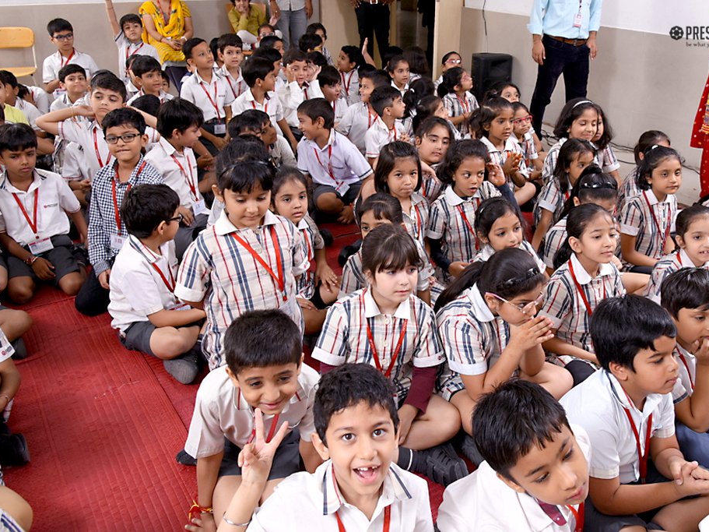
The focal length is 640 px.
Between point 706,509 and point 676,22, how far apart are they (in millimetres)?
3982

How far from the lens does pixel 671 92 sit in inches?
180

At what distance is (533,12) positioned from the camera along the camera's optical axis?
4584 millimetres

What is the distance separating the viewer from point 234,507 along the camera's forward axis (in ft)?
4.26

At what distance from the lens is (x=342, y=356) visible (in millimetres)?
1841

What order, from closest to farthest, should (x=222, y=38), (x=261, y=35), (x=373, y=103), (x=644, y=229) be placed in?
1. (x=644, y=229)
2. (x=373, y=103)
3. (x=222, y=38)
4. (x=261, y=35)

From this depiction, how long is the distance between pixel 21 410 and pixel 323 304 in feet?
3.84

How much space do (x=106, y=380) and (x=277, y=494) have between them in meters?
1.34

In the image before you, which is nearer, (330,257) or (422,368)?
(422,368)

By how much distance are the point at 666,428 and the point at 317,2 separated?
6.95 meters

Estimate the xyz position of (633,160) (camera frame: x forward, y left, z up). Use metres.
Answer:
(4.72, -2.07, 0.79)

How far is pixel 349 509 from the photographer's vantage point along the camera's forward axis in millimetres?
1201

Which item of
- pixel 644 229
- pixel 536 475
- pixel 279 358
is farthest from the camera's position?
pixel 644 229

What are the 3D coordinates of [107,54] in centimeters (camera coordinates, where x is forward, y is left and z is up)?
(676, 256, 220)

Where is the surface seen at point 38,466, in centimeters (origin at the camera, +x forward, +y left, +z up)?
(194, 94, -60)

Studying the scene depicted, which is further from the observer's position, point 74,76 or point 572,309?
point 74,76

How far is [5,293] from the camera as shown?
2.87 meters

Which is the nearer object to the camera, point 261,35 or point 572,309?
point 572,309

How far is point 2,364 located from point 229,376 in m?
0.90

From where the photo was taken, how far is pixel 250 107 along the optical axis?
13.5 ft

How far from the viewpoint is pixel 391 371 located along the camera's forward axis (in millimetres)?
1885

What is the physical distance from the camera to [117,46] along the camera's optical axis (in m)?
6.65

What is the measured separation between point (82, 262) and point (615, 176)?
279 centimetres
